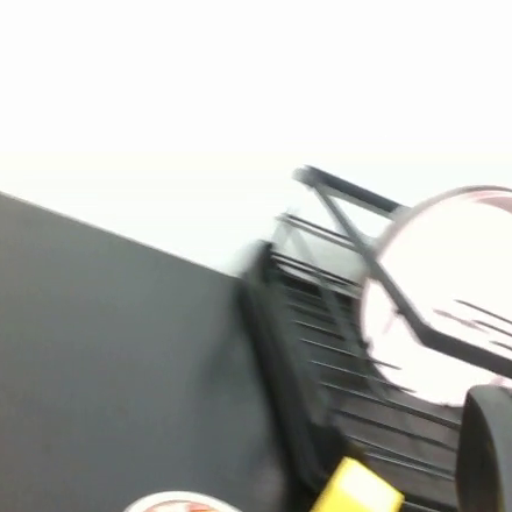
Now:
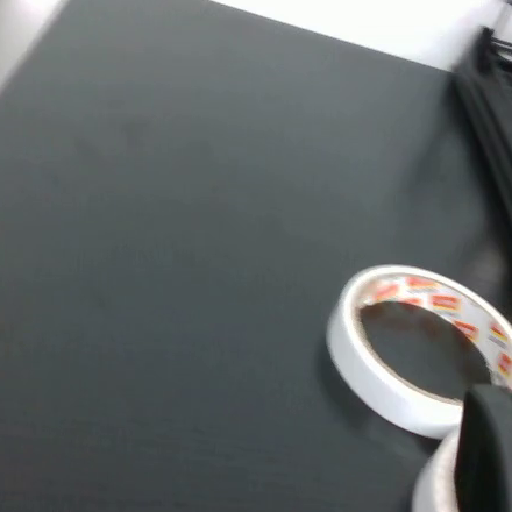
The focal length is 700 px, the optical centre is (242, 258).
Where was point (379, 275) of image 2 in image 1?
[157, 503]
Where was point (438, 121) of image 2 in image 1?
[225, 328]
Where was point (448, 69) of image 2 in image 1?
[235, 275]
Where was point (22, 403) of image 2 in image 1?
out of view
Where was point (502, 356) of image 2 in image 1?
out of view
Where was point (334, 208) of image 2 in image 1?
[117, 425]
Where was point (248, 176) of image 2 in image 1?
[27, 389]
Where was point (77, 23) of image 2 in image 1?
out of view
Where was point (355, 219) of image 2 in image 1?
[138, 437]
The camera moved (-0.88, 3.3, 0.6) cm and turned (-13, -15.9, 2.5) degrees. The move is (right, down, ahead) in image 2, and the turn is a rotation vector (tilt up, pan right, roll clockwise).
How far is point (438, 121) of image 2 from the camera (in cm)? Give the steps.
Match in image 1: (225, 328)
Lens distortion: small
Without the rotation = (225, 328) rotated by (13, 15.9, -2.5) degrees = (424, 163)
Disparity in y = 163 − 121 = 42 px
Pixels from centre = 163 − 258 = -95 px
Depth = (focal length × move down − pixels from centre × move ahead) ÷ disparity = (700 × 3.3 − (-95) × 0.6) ÷ 42 = (2310 − (-57)) ÷ 42 = 2367 ÷ 42 = 56.4 cm
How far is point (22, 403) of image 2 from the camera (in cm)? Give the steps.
Match in image 1: out of view, so can't triangulate
Depth ≈ 27.3 cm
